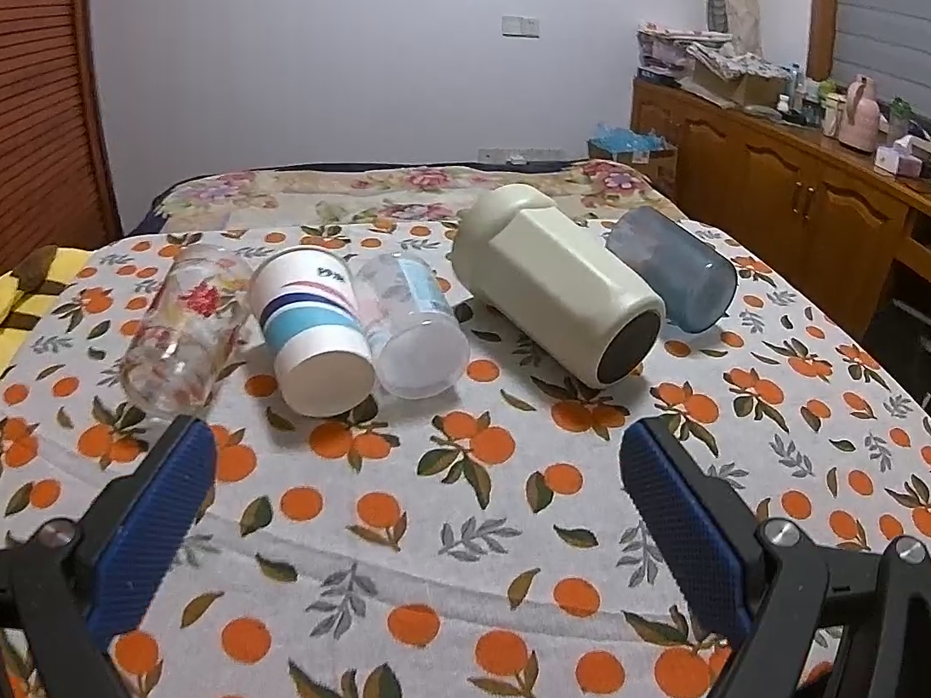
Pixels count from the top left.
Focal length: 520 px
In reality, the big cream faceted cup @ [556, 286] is 8 cm wide.
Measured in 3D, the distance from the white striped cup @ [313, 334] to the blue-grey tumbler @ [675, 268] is 26 cm.
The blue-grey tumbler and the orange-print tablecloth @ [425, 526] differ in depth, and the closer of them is the orange-print tablecloth.
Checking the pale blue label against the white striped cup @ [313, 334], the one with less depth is the white striped cup.
